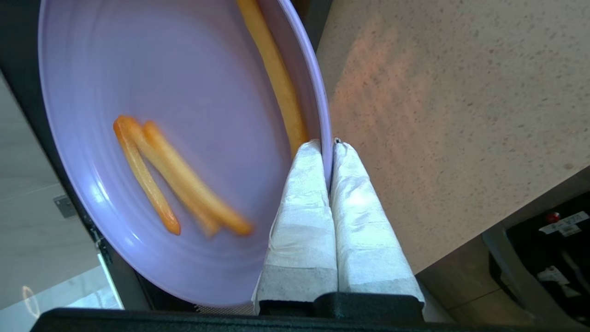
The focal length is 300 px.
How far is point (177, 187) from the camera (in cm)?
19.2
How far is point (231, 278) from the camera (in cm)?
16.9
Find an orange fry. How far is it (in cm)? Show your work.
Pixel: (142, 174)
Endpoints: (115, 121), (175, 234)
Apparent size = sqrt((175 - 115)^2 + (234 - 121)^2) = 128 px
Actual size: about 8.5 cm
Distance from the camera = focal length * actual size / apparent size = 300 * 8.5 / 128 = 19.9 cm
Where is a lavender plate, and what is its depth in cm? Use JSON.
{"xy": [154, 60], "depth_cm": 17.7}
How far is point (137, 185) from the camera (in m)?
0.201
